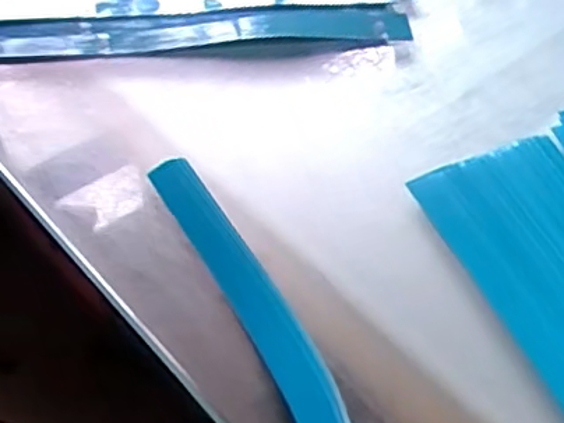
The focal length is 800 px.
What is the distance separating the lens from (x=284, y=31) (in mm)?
568

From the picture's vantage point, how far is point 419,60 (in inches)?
21.69

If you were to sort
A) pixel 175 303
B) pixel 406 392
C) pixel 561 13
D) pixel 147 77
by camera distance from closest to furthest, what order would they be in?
pixel 406 392
pixel 175 303
pixel 147 77
pixel 561 13

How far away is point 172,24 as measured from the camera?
0.576 m

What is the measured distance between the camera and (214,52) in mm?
558

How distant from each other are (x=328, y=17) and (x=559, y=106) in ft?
0.565

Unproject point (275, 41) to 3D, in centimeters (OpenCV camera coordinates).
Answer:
(-0.4, -11.9, 56.2)

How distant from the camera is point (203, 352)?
1.260 feet

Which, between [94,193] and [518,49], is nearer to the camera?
[94,193]

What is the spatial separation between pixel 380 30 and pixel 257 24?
0.283 feet

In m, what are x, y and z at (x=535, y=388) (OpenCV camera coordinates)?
(0.125, 0.087, 0.389)

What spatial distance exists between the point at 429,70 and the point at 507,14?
92 mm

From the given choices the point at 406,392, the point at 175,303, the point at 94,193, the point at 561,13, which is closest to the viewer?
the point at 406,392

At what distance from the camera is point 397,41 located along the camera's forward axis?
0.563 meters

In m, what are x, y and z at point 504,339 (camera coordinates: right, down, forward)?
(0.114, 0.065, 0.403)

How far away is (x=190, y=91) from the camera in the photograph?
519mm

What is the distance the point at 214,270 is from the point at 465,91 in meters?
0.220

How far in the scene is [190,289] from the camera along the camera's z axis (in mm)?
414

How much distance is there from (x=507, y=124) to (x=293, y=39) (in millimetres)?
158

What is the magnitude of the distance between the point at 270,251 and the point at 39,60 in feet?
0.796

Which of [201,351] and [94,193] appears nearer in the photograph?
[201,351]

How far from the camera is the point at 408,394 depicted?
0.364m

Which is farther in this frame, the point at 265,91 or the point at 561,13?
the point at 561,13
